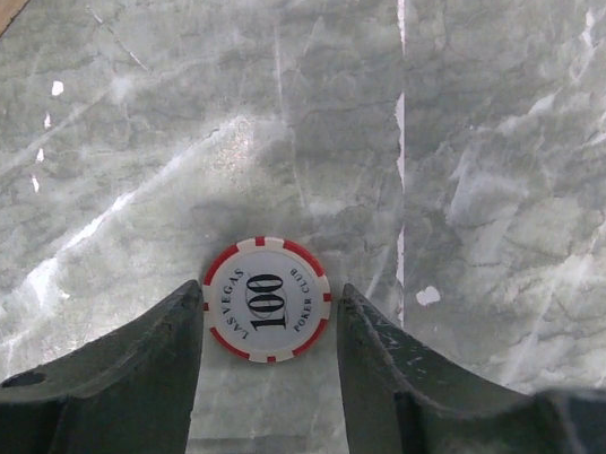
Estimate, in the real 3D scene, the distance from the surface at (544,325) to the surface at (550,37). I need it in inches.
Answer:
3.4
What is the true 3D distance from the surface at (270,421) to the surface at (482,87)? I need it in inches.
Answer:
4.9
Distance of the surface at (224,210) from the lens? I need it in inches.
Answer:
5.8
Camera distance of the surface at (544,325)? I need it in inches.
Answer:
6.1
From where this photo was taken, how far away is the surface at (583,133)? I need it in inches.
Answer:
5.8
